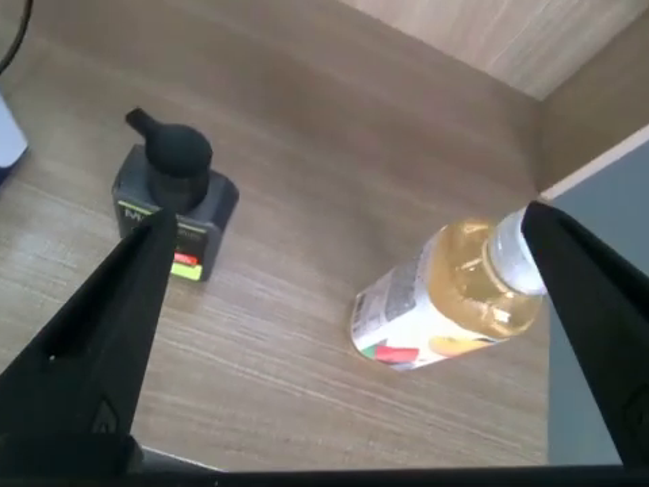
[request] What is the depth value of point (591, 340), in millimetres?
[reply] 95 millimetres
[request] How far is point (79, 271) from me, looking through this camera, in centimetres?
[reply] 30 centimetres
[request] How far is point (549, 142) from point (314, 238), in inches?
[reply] 12 inches
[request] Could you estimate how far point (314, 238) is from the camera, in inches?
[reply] 15 inches
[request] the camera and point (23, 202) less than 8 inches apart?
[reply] No
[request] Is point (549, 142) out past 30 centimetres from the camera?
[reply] Yes
